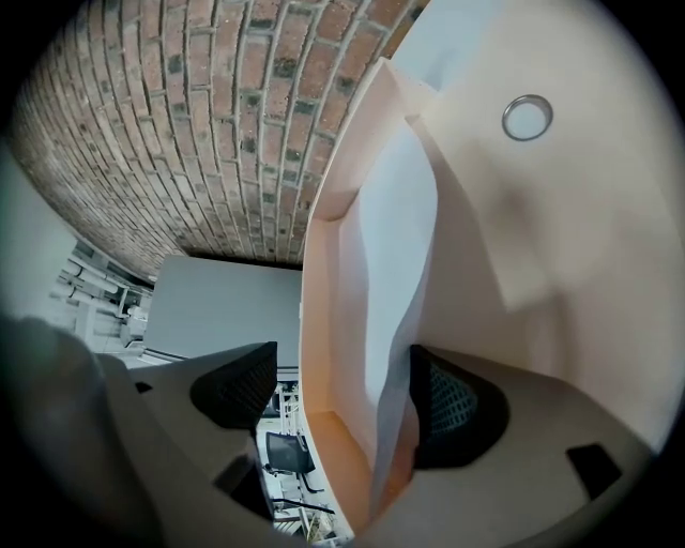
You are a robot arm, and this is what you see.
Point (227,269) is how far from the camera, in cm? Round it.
72 centimetres.
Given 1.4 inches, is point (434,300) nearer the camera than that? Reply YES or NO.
NO.
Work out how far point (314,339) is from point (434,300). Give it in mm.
135 millimetres.
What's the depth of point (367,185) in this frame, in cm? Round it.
17 centimetres.
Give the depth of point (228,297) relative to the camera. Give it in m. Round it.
0.68 metres.
